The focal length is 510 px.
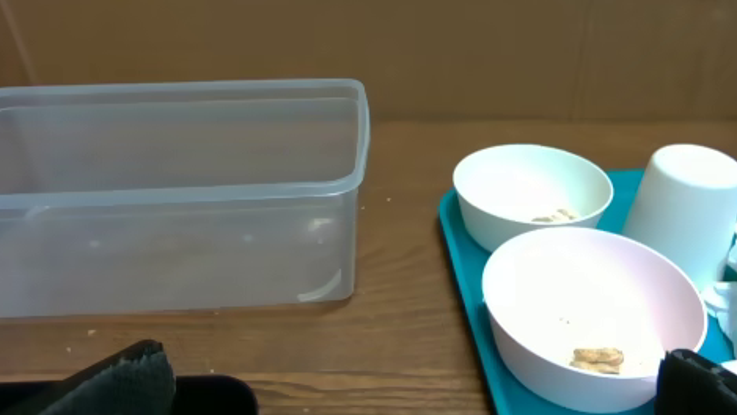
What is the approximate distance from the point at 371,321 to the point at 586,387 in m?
0.141

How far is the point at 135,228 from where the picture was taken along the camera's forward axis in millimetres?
309

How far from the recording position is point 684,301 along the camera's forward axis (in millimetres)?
274

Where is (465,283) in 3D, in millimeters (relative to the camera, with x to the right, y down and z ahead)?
(67, 52, 347)

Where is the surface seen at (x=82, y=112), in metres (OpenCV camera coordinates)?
(-0.234, -0.079, 0.438)

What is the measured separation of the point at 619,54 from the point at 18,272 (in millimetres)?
590

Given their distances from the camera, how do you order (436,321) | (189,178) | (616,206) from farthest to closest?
(189,178) > (616,206) > (436,321)

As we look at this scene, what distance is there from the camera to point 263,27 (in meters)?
0.571

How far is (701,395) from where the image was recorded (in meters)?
0.078

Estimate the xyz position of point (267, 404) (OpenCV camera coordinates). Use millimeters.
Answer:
(-54, 107, 287)

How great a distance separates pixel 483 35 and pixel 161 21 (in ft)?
1.170

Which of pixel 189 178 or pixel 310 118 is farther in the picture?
pixel 189 178

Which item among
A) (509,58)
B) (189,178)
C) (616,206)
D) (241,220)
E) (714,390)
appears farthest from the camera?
(509,58)

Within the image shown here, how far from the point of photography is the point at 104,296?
344 mm

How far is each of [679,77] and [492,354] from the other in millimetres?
459

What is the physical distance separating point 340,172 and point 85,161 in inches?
8.63

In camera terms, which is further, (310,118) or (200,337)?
(310,118)

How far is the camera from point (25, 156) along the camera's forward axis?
0.457m

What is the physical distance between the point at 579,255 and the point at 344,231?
0.501 ft

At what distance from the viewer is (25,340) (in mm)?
338

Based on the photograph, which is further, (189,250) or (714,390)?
(189,250)

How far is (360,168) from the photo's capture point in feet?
0.989

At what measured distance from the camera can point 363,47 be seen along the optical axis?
1.883ft
